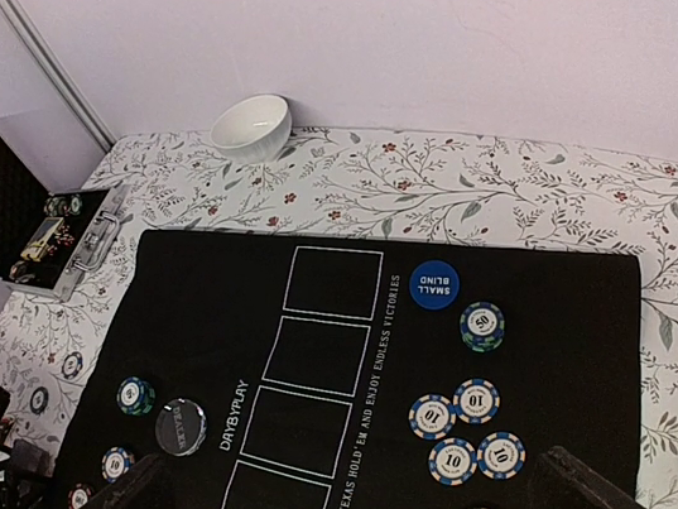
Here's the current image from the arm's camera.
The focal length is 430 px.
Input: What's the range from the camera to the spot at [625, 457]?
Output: 26.8 cm.
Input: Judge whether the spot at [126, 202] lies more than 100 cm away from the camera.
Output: Nope.
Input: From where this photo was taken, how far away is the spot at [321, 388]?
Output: 38.5 cm.
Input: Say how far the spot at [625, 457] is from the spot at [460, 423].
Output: 14.7 cm.
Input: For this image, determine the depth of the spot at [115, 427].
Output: 41.7 cm.
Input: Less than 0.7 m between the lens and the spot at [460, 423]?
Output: Yep.
